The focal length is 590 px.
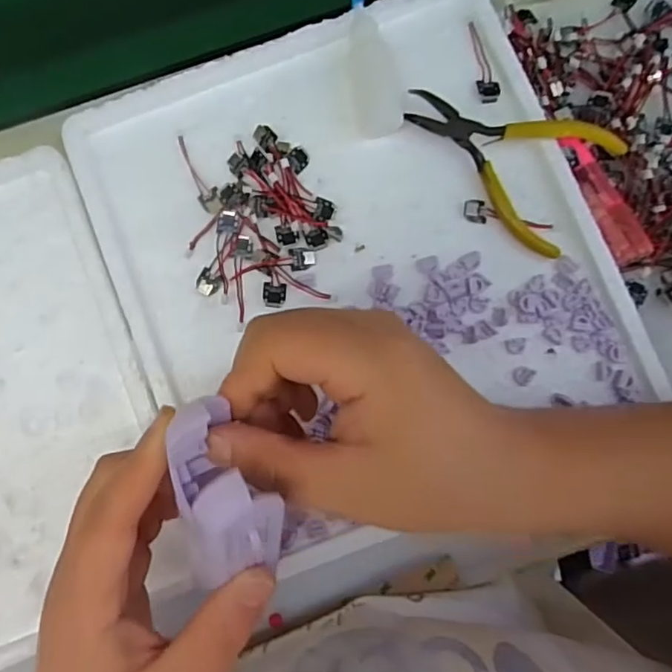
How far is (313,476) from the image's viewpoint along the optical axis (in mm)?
199

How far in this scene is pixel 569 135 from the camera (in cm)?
33.6

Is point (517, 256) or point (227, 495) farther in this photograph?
point (517, 256)

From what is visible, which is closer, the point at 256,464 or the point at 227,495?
the point at 227,495

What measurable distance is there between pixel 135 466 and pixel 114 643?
0.06m

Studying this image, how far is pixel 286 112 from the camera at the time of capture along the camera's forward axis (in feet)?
1.08

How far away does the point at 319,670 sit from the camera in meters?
0.26

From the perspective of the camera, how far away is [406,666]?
241mm

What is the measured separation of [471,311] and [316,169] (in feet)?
0.38

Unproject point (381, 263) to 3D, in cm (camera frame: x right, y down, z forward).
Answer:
(2.2, -4.2, 32.9)

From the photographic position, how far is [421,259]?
1.091 ft

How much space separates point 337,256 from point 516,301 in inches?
3.88

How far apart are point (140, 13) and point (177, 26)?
0.03m

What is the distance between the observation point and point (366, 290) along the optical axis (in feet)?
1.07

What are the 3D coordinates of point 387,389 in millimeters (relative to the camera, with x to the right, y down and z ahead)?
(14, 16, 193)

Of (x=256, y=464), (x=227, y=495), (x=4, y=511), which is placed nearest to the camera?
(x=227, y=495)

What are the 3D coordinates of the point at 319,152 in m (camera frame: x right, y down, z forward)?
(-0.012, -0.106, 0.331)

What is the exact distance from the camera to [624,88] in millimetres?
354

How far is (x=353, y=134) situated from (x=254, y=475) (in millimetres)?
209

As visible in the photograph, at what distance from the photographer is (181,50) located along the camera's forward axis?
380 millimetres

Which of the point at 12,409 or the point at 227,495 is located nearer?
the point at 227,495

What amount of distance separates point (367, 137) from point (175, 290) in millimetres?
136

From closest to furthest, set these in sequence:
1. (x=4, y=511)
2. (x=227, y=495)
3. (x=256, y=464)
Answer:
(x=227, y=495), (x=256, y=464), (x=4, y=511)
